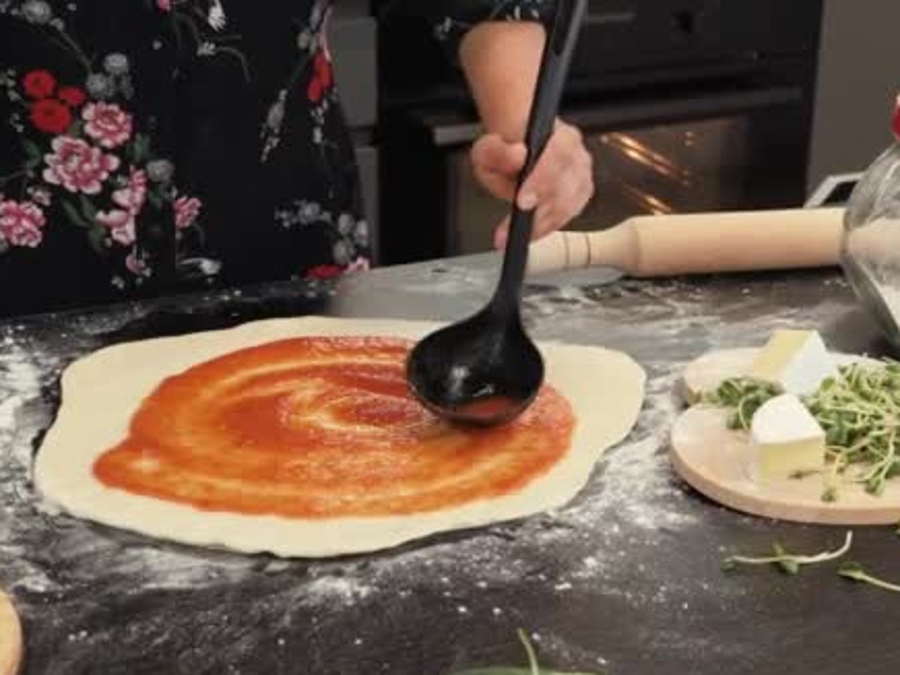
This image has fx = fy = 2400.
### how long the microgreen sprout at (789,558) in real life
approximately 7 cm

### Measure the microgreen sprout at (789,558) to the rolling pin at (696,242), straight line.
approximately 45 cm

### Could you tell me the width of the white rinded cheese at (785,440)?
approximately 5 cm

### Planning a pinch grasp: is the microgreen sprout at (789,558) narrower than the 3.2 cm finger gap?
yes

